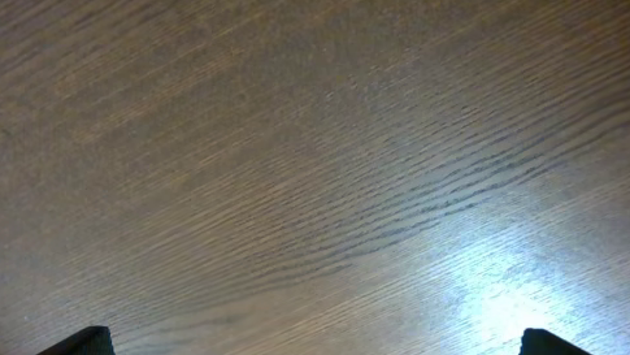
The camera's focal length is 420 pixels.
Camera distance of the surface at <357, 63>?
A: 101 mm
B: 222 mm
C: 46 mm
B
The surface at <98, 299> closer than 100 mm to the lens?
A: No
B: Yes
A
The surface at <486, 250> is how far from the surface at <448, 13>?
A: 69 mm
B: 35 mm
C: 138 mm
C
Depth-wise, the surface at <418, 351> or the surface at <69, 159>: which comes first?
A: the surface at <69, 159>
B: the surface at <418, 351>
A
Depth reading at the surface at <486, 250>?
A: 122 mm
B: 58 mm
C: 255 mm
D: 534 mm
C
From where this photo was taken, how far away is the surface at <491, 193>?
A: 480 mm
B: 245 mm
B
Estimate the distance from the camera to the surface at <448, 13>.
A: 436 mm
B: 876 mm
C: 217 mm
C
